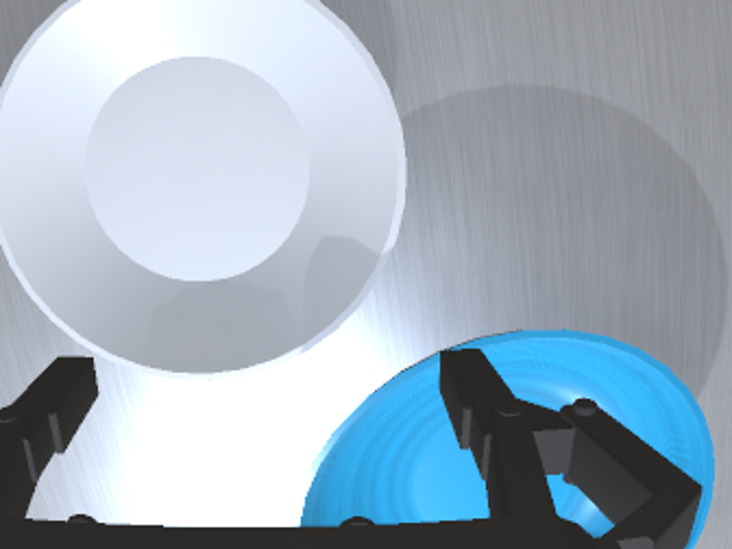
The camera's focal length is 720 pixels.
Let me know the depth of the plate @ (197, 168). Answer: Roughly 10.3 inches
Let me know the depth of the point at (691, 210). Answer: Roughly 11.2 inches
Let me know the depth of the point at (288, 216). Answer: Roughly 10.6 inches
